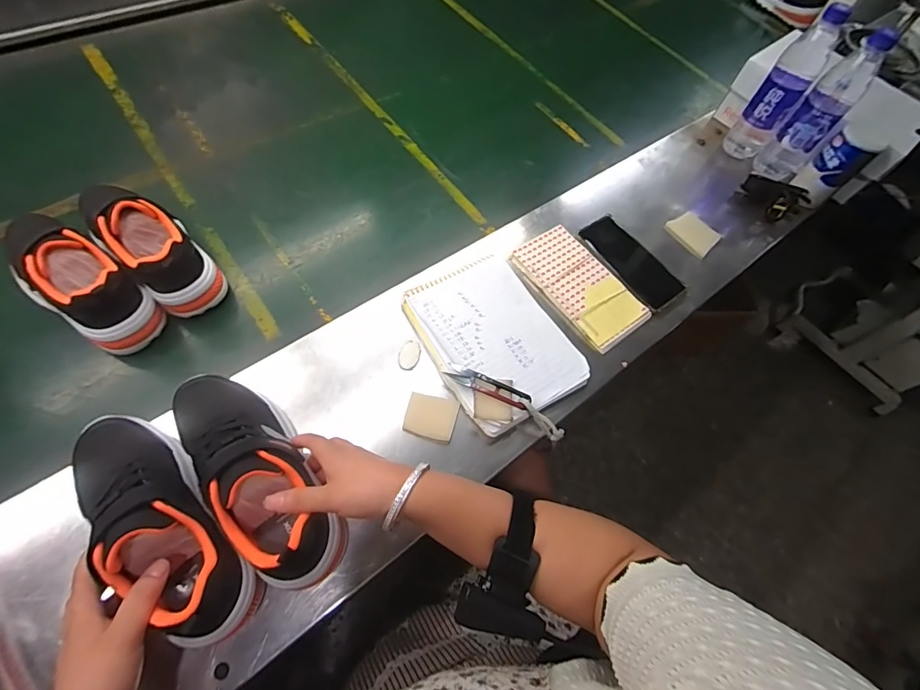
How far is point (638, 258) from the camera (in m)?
0.622
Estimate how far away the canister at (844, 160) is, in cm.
69.0
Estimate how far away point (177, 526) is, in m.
0.330
